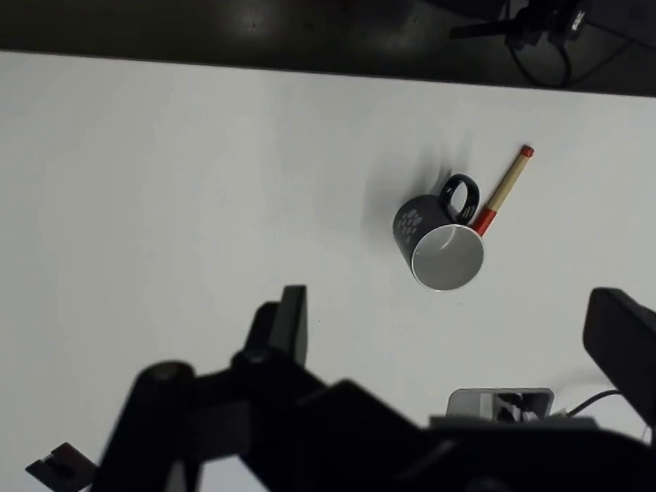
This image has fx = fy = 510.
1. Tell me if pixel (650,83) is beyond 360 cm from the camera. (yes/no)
No
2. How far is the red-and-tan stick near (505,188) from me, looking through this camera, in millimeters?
629 mm
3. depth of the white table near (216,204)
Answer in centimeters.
62.2 cm
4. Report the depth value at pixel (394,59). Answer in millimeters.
1351 mm
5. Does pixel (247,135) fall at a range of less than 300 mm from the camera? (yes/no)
No
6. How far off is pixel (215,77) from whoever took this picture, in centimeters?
56.9 cm
